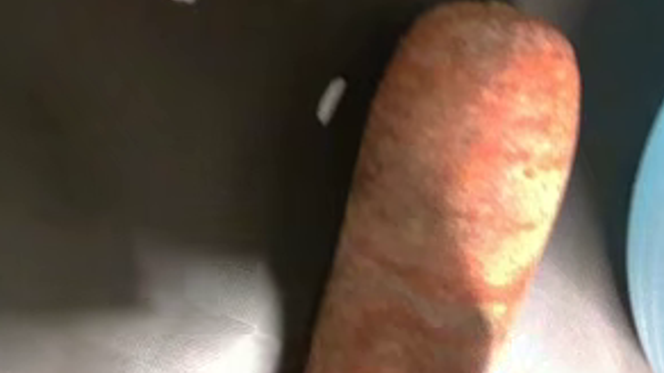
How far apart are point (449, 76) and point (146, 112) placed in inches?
1.71

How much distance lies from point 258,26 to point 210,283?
3.9 cm

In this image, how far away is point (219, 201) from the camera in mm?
110

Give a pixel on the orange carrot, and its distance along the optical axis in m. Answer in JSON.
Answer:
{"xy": [440, 228], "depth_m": 0.089}

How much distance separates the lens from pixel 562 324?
126 mm

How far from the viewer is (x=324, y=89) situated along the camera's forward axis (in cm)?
10.8

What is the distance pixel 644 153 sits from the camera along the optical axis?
0.381 ft

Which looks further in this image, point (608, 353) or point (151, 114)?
point (608, 353)

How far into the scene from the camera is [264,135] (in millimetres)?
108

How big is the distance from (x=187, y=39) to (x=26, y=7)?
2.2 cm

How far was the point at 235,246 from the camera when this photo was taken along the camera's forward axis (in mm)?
112

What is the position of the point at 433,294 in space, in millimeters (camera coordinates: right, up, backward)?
(12, -13, -92)

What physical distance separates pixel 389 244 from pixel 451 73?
0.02 meters

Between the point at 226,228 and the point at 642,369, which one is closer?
the point at 226,228

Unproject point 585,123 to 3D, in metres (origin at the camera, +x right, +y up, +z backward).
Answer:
(0.040, 0.010, -0.117)

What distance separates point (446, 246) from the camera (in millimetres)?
90

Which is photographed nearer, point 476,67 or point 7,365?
point 476,67

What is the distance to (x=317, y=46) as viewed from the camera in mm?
107
